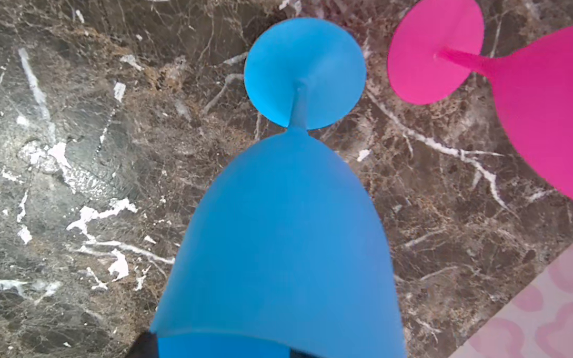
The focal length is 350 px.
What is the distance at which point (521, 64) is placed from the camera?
7.59 inches

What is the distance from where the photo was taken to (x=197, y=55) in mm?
213

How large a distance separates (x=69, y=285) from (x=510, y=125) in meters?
0.302

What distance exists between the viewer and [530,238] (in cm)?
42.0

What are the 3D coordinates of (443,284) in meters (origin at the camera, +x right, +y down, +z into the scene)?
(0.156, 0.100, 0.410)

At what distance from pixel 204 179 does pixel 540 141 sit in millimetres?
188

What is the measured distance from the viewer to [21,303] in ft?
0.816

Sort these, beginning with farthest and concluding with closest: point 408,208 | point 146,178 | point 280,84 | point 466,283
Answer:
point 466,283 > point 408,208 > point 146,178 > point 280,84

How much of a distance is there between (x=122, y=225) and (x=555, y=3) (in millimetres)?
354

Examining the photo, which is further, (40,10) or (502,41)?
(502,41)

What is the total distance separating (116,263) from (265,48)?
0.622 feet

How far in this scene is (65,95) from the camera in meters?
0.194

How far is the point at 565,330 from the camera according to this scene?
493 millimetres

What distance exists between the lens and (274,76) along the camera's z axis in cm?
20.6

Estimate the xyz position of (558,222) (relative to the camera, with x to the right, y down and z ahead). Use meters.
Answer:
(0.270, 0.038, 0.422)

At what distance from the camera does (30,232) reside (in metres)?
0.226

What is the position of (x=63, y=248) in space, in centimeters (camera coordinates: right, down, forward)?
(-16.5, 4.9, 24.1)

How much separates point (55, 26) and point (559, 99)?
0.247m

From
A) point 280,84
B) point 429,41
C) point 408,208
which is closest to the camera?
point 280,84

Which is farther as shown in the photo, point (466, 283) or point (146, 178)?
point (466, 283)

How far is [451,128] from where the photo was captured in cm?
31.4

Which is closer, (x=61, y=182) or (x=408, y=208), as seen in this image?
(x=61, y=182)

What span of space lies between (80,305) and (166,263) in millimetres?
77
